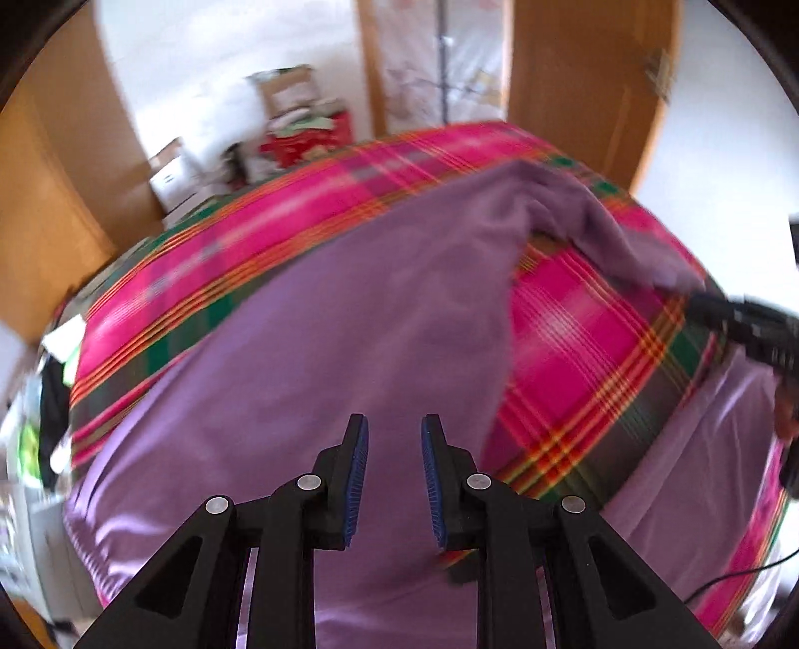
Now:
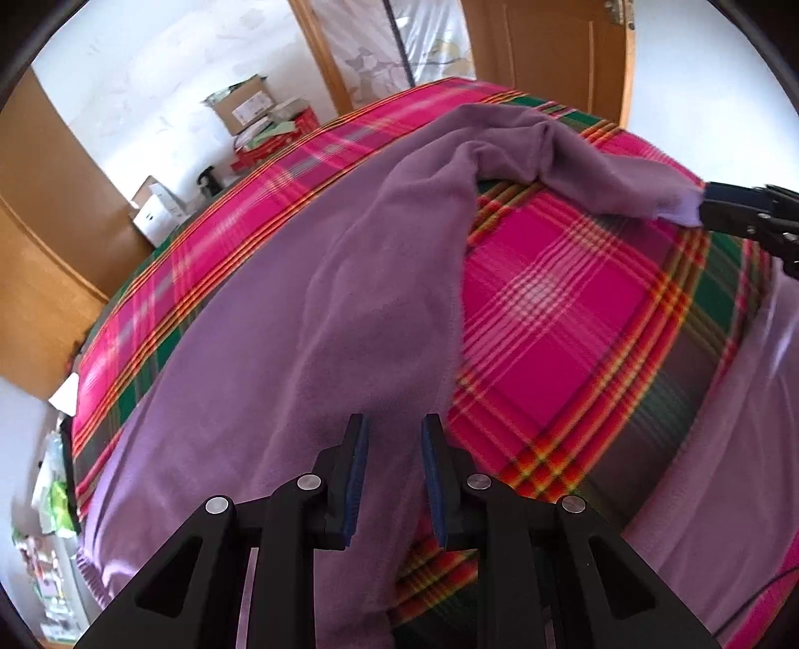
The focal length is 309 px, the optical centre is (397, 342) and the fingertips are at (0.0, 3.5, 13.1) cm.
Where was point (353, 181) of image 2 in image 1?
[424, 204]
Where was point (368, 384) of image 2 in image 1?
[435, 379]
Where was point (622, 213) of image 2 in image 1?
[627, 278]
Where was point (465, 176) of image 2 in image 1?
[524, 229]
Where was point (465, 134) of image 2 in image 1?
[520, 187]
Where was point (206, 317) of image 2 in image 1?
[274, 289]
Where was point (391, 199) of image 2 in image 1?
[469, 233]
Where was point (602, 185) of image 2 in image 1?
[617, 254]
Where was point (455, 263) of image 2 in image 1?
[507, 292]
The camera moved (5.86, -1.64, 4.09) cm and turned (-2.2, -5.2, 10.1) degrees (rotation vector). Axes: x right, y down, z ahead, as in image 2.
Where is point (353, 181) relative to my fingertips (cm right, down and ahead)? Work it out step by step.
Same point in image 1: (424, 204)
Lens distortion: noticeable, but triangulation still works here
Without the rotation = (424, 204) rotated by (2.2, 5.2, -10.1) degrees = (427, 183)
Shift in x = 427 - 353 = 74 px
Pixels from centre = 427 - 397 = 30 px
Depth = (focal length * move right - pixels from centre * move ahead) / shift = (309 * 5.86 - 30 * 4.09) / 74 = (1810.74 - 122.7) / 74 = 1688.04 / 74 = 22.8 cm
Right of the camera ≈ -3.6 cm
Down from the camera ≈ -13.4 cm
From the fingertips = (right, down, depth) - fingertips = (-3.6, -13.4, 22.8) - (0.0, 3.5, 13.1) = (-3.6, -16.9, 9.7) cm
Would the fingertips close on that exact spot? no
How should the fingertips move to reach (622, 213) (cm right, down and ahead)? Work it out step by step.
Same point in image 1: (627, 278)
Lens distortion: too large to triangulate
Depth ≈ 15.5 cm
Right of the camera ≈ 15.3 cm
Down from the camera ≈ -8.8 cm
From the fingertips = (right, down, depth) - fingertips = (15.3, -8.8, 15.5) - (0.0, 3.5, 13.1) = (15.3, -12.3, 2.4) cm
Would the fingertips close on that exact spot? no
